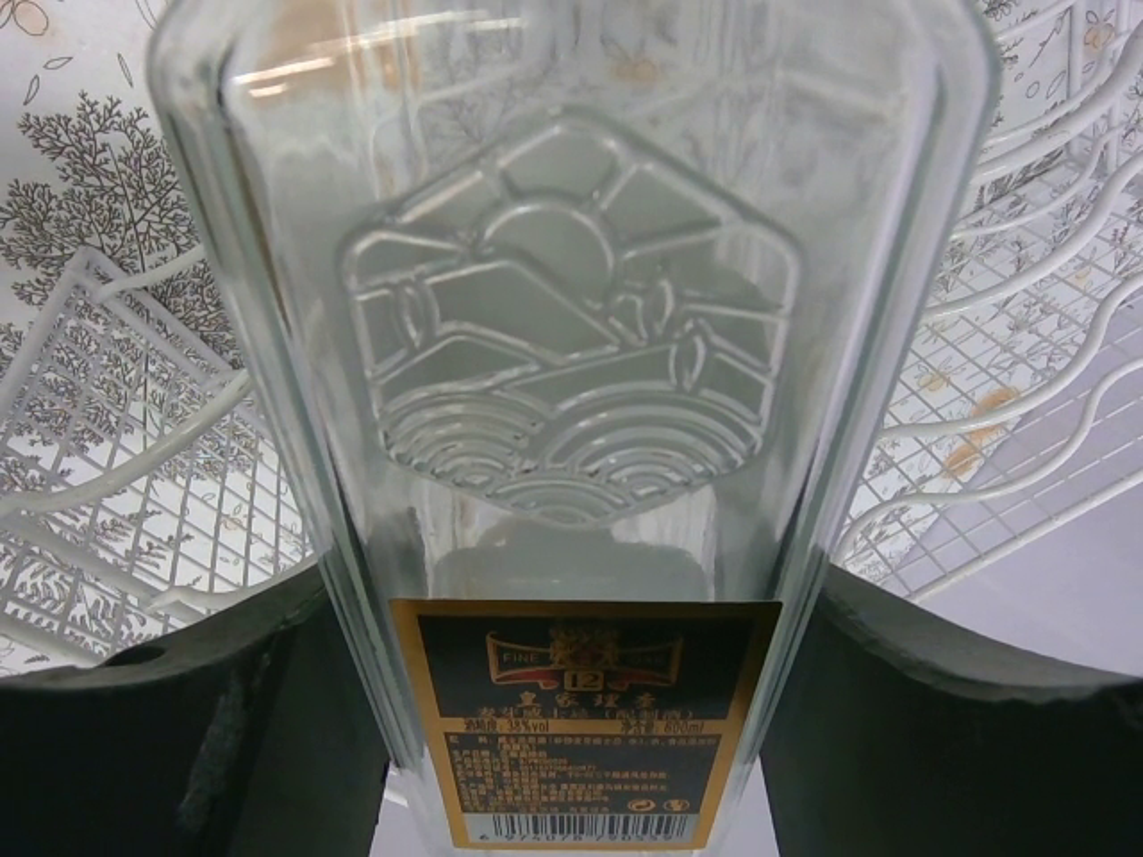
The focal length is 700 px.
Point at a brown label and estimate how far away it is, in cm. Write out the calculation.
Location: (584, 722)
Opposite edges: (423, 724), (741, 726)
Apparent size = √((741 - 423)² + (726 - 724)²) = 318 px
Real size ≈ 4.0 cm
Distance = focal length · real size / apparent size = 700 · 4.0 / 318 = 8.8 cm
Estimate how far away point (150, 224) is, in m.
0.237
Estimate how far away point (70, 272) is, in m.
0.239
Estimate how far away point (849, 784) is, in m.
0.079
